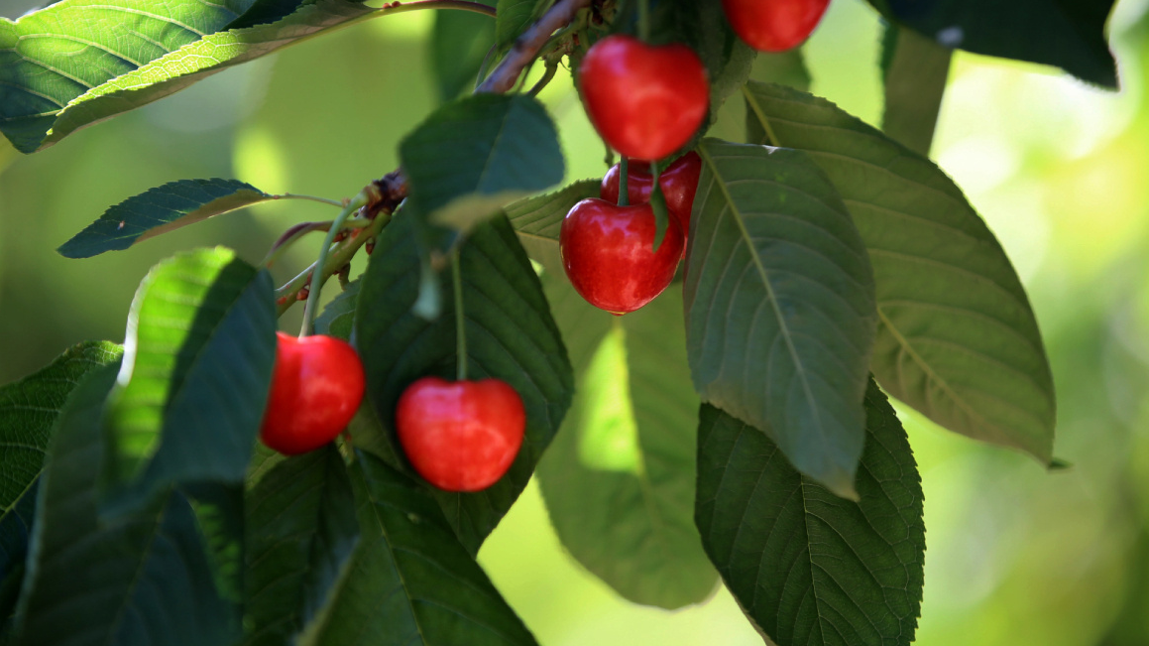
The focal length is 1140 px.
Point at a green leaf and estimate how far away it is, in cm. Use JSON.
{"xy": [929, 278], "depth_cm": 23.0}
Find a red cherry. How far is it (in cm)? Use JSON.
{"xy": [460, 430], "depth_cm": 19.0}
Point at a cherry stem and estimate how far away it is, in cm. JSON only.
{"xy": [322, 261], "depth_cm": 20.3}
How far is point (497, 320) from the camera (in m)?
0.21
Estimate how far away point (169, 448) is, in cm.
15.5
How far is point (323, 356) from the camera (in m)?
0.19
